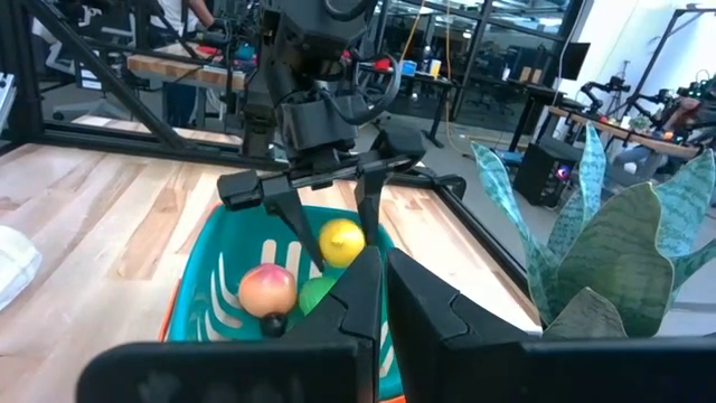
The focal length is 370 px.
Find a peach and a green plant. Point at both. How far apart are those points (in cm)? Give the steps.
Peach: pixel (266, 292), depth ≈ 39.2 cm
Green plant: pixel (605, 246), depth ≈ 22.9 cm
Gap across the image ≈ 26.1 cm
Depth gap = 39.2 - 22.9 = 16.3 cm
Total distance = √(gap across the image² + depth gap²) = √(26.1² + 16.3²) = 30.8 cm
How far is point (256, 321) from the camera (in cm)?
40.4
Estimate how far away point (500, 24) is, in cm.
436.8
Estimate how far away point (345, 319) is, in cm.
6.5
